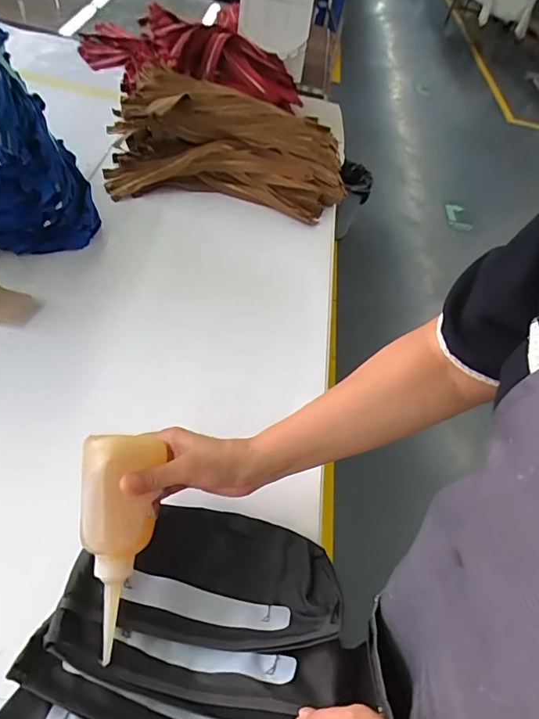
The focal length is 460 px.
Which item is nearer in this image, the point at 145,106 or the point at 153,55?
the point at 145,106

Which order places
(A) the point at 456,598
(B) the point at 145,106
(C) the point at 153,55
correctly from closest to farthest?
(A) the point at 456,598
(B) the point at 145,106
(C) the point at 153,55

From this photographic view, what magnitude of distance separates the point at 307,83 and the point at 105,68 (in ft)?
1.670

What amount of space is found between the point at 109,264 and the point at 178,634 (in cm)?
58.5

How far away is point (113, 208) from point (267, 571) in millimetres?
682

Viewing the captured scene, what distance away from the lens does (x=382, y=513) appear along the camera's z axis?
3.112 ft

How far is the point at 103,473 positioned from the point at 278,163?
0.702m

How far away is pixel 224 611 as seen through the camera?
399 mm

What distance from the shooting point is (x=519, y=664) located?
0.607 feet

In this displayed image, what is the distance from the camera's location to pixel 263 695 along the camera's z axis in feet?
1.097

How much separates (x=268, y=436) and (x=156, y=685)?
0.218 m

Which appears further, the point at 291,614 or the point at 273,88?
the point at 273,88

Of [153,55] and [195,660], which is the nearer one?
[195,660]

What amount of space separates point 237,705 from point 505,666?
0.753 ft

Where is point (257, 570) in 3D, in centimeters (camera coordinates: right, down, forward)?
(-1.1, 20.6, 43.1)

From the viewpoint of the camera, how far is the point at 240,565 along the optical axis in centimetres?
43.4

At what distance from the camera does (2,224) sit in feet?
2.090

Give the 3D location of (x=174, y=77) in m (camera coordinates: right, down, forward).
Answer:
(-0.181, -0.533, 0.920)

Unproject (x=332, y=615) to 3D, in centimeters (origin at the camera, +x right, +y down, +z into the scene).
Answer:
(5.5, 22.1, 37.7)

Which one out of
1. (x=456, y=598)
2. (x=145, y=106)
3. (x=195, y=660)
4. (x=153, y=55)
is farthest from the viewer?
(x=153, y=55)

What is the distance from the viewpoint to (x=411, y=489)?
3.150 feet

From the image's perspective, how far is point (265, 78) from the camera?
3.451 feet

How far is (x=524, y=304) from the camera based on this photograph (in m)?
0.256
